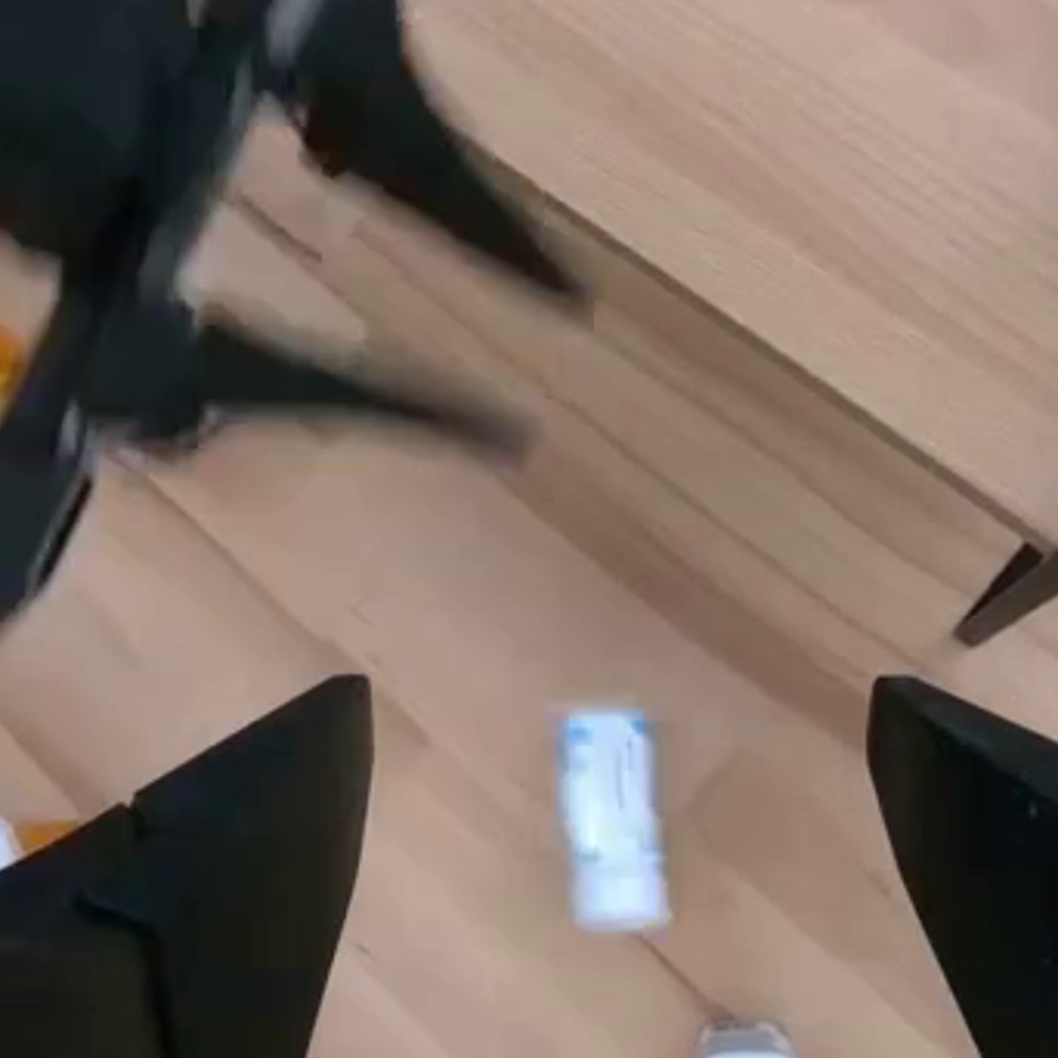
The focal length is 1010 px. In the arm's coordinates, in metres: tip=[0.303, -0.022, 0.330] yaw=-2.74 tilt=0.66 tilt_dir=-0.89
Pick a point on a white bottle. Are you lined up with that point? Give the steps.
White bottle: pixel (610, 870)
Going straight down, the gripper lands at: (726, 795)
Gap right in the image ≈ -0.043 m
Gap up in the image ≈ -0.029 m
Image right, in the arm's axes = (cos(yaw), sin(yaw)) = (cos(-2.74), sin(-2.74)) = (-0.920, -0.391)
Image up, in the arm's axes = (-sin(yaw), cos(yaw)) = (0.391, -0.920)
Move = gap right × image right + gap up × image up = -0.043 × (-0.920, -0.391) + (-0.029) × (0.391, -0.920) = (0.028, 0.043) m
New position = tip + move = (0.303, -0.022) + (0.028, 0.043) = (0.331, 0.021) m
Length of the move = √(0.028² + 0.043²) = 0.051 m
Lined up (within 0.02 m)? 0.051 ≥ 0.02, so no
